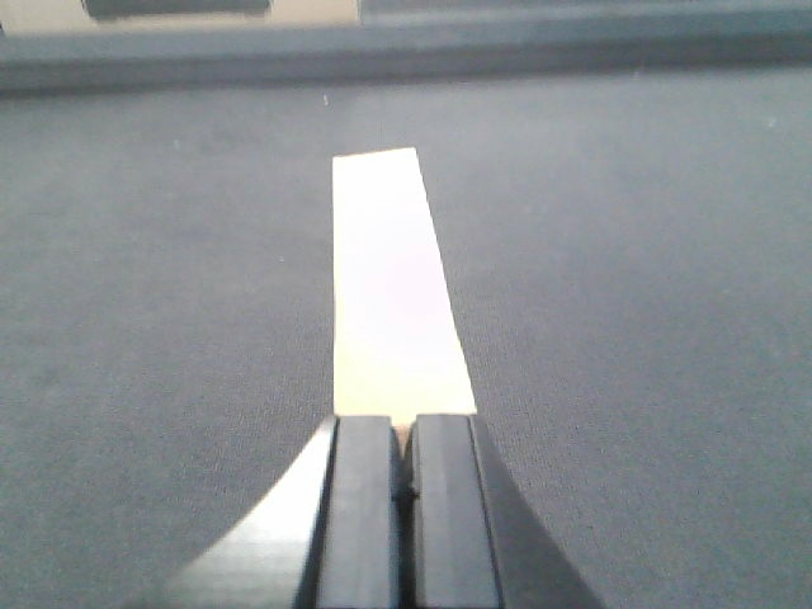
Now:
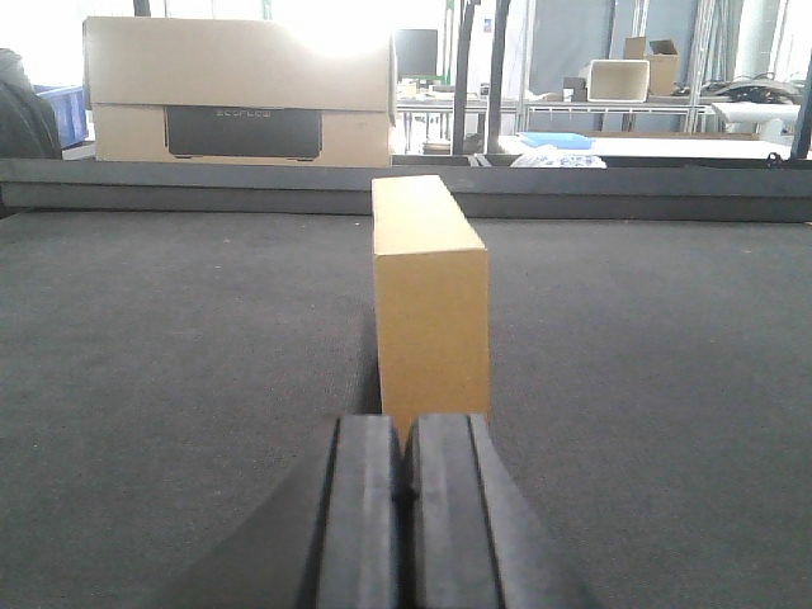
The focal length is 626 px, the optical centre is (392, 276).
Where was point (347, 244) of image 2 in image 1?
[316, 141]
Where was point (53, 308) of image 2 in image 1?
out of view
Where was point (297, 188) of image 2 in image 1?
[251, 56]
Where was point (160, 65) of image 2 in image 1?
out of view
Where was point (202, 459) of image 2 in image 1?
[175, 535]
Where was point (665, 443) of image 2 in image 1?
[672, 472]
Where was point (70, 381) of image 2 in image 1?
[20, 411]
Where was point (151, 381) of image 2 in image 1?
[110, 405]
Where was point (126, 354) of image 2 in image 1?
[78, 360]
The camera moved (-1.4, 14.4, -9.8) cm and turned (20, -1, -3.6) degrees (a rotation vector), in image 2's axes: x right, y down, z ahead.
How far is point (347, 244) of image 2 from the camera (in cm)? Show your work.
Same point in image 1: (316, 141)
Lens distortion: small
Without the rotation = (316, 141) rotated by (-20, 1, 3.6) degrees = (330, 358)
Shift in y = 358 − 244 = 114 px
Pixels from centre = 358 − 276 = 82 px
Depth = (focal length × move down − pixels from centre × move ahead) ÷ shift = (626 × 14.4 − 82 × (-9.8)) ÷ 114 = (9014.4 − (-803.6)) ÷ 114 = 9818 ÷ 114 = 86.1 cm
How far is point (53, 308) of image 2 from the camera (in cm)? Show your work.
Same point in image 1: out of view, so can't triangulate
Estimated depth ≈ 63.6 cm
